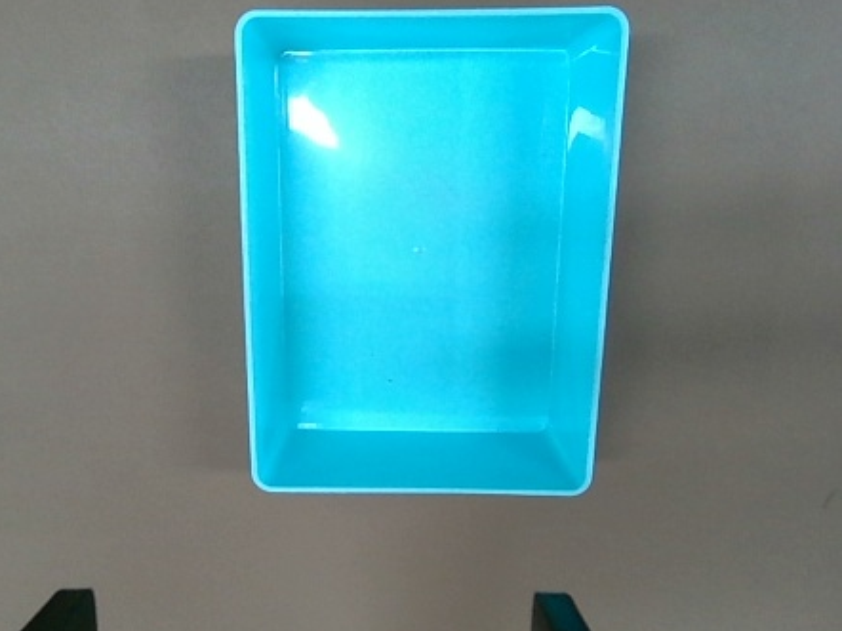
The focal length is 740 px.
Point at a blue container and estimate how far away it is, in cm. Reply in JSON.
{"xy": [427, 151], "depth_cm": 56.5}
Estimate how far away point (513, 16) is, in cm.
45.2
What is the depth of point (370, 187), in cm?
57.3
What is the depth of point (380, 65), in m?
0.552
